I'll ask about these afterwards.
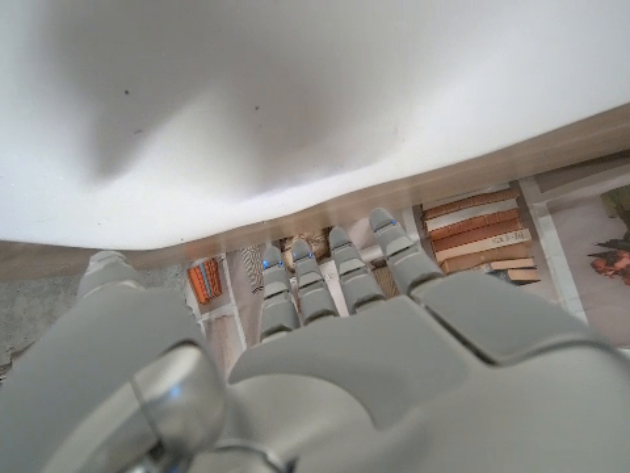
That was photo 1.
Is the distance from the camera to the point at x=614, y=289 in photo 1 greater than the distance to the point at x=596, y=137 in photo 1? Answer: yes
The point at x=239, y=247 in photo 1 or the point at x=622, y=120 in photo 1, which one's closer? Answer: point at x=622, y=120 in photo 1
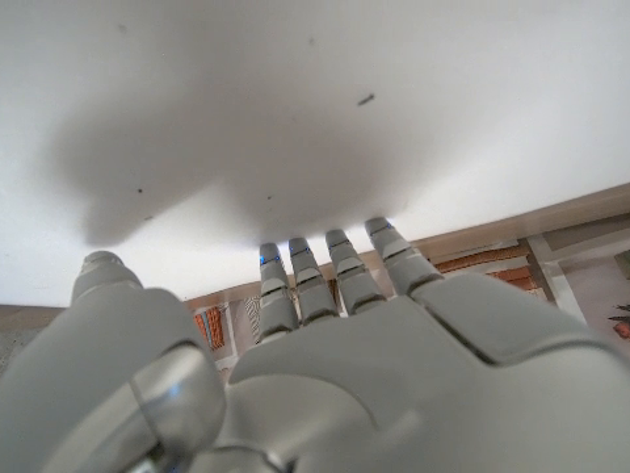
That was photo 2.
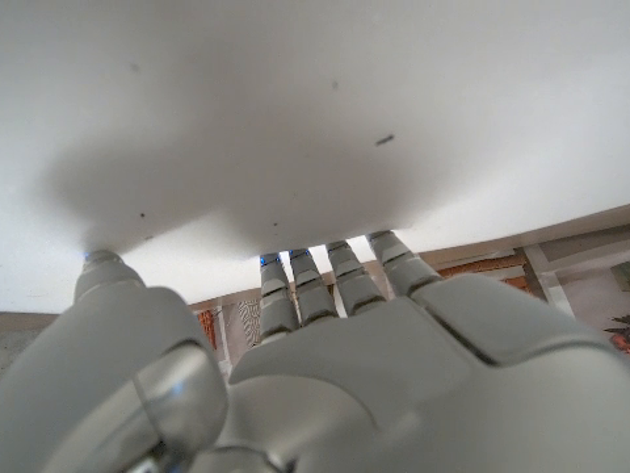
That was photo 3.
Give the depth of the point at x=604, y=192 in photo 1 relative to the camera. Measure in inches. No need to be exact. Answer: 17
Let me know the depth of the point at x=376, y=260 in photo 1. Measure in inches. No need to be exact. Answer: 24
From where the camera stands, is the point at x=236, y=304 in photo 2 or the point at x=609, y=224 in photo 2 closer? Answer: point at x=609, y=224 in photo 2
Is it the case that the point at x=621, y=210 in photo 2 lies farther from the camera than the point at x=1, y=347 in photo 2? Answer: no
